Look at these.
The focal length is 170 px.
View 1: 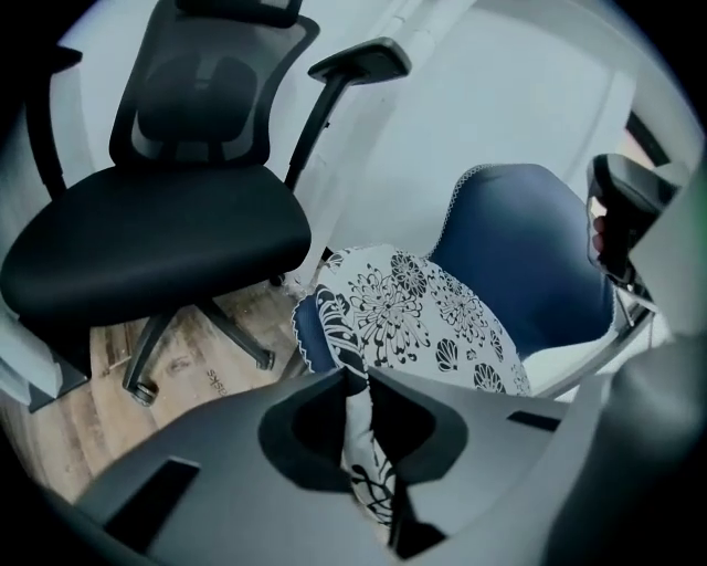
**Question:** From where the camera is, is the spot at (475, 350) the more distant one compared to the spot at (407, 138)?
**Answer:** no

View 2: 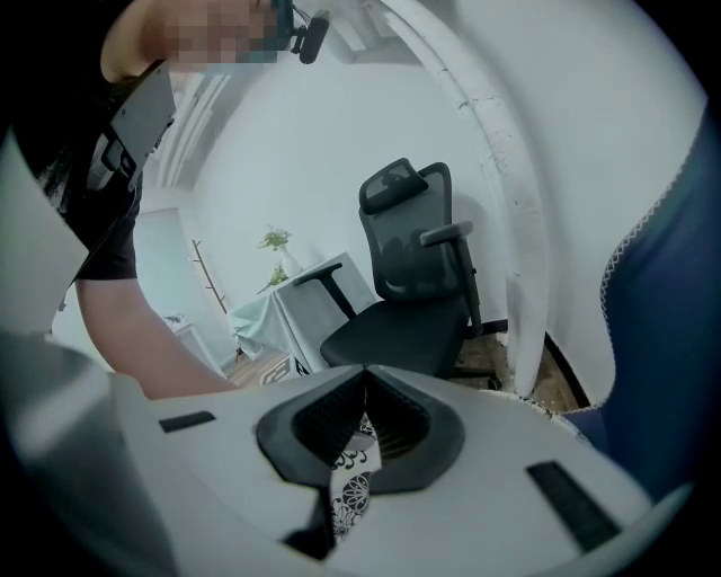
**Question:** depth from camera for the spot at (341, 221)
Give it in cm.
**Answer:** 107.0 cm

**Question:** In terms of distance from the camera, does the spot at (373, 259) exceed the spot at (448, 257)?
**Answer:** yes

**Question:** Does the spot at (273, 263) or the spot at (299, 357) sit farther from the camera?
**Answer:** the spot at (273, 263)

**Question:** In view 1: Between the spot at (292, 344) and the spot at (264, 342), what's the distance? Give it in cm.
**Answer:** 10.5 cm

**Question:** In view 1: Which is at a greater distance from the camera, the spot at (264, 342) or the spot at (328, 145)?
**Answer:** the spot at (264, 342)

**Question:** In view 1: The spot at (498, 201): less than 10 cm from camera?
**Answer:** no

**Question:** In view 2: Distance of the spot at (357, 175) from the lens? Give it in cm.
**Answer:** 92.1 cm

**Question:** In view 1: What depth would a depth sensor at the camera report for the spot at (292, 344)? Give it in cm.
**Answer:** 59.6 cm

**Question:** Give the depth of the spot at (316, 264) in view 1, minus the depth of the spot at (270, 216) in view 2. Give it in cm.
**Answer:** -57.0 cm

